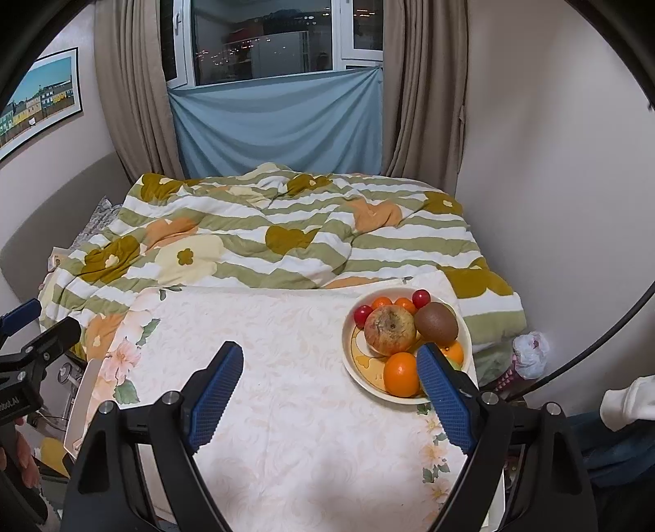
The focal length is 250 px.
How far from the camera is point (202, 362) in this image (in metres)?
0.349

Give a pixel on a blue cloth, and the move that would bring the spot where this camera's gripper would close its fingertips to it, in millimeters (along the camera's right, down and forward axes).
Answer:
(278, 122), offset (-295, -983, 1148)

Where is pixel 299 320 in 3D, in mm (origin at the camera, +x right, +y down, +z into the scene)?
(-47, 67, 408)

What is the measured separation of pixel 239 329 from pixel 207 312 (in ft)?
0.268

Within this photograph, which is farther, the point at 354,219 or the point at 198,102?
the point at 198,102

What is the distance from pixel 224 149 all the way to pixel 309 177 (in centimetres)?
68.1

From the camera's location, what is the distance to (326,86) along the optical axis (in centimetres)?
112.2

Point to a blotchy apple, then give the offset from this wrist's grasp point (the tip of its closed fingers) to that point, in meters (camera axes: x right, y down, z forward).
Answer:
[388, 330], offset (0.078, 0.029, 0.187)

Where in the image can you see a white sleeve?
(625,399)

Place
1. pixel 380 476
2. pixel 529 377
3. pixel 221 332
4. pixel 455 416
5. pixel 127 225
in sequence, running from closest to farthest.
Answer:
pixel 455 416 < pixel 380 476 < pixel 221 332 < pixel 529 377 < pixel 127 225

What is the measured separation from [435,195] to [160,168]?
64.43 inches

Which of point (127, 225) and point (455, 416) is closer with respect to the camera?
point (455, 416)

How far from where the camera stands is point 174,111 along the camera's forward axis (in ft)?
3.683

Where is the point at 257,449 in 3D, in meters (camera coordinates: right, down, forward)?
(-0.090, 0.217, 0.261)

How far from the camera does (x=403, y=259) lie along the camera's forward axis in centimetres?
78.1

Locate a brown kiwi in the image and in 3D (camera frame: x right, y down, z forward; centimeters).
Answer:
(436,321), at (13.9, 5.3, 29.9)

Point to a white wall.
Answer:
(552,184)

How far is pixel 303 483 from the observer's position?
22.9 cm

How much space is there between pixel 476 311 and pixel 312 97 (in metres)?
1.375

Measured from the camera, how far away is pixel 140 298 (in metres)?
0.443

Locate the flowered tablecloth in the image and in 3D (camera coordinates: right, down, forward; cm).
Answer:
(286, 368), at (-6.0, 12.9, 34.7)

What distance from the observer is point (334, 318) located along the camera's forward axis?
0.410 meters

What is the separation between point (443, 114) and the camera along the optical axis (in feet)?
3.422
